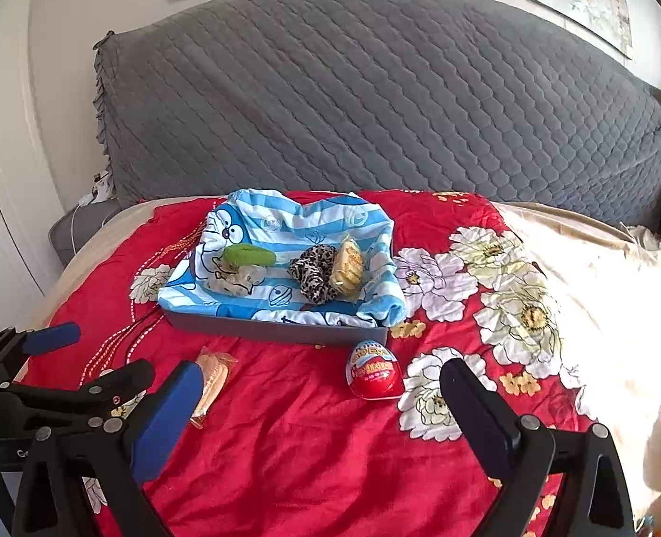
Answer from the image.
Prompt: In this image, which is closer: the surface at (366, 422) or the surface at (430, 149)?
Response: surface at (366, 422)

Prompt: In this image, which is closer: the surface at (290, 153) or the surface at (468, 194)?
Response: surface at (468, 194)

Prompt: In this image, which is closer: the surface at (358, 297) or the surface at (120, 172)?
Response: surface at (358, 297)

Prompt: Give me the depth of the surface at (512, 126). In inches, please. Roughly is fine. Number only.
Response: 22

